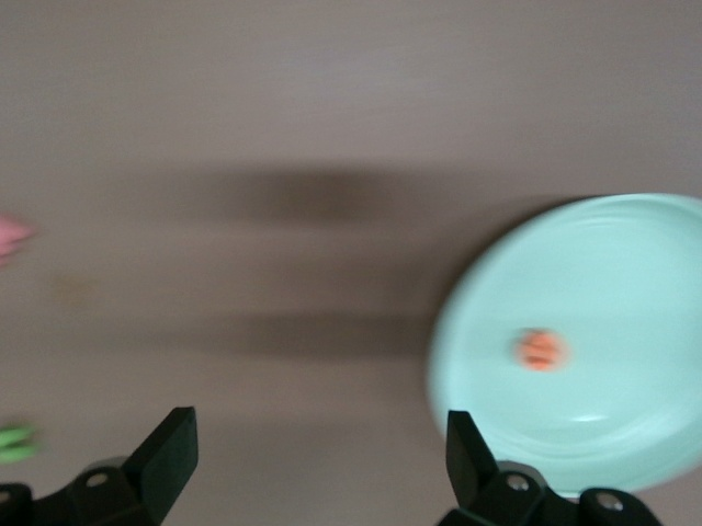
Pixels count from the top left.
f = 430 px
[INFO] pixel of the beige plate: no beige plate in this image
[INFO] green plate (x, y): 615,295
[INFO] the spot at 373,180 range from camera: 24 cm
[INFO] depth to the spot at 448,175: 24 cm
